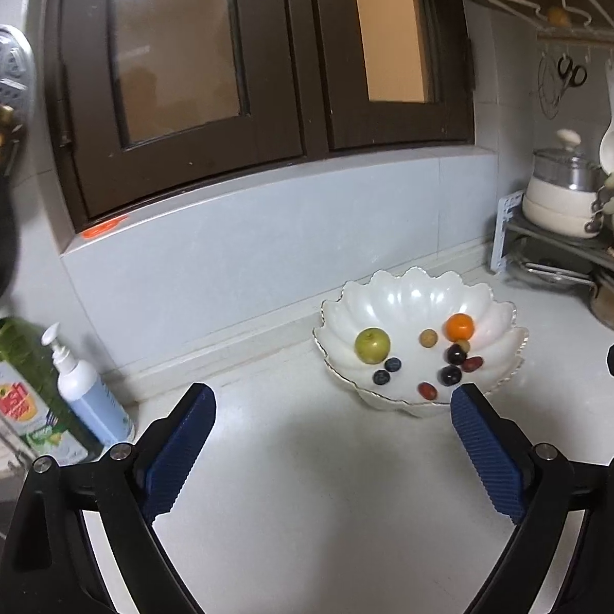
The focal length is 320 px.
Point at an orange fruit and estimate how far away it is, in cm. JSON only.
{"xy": [460, 324], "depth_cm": 43.0}
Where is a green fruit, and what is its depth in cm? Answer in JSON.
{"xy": [372, 345], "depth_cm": 40.9}
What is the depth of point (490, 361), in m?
0.39
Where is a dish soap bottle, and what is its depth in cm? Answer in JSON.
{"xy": [83, 389], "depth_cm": 27.3}
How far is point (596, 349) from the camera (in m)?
0.39
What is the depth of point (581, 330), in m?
0.43
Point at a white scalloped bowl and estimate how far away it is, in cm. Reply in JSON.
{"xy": [403, 305], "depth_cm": 51.0}
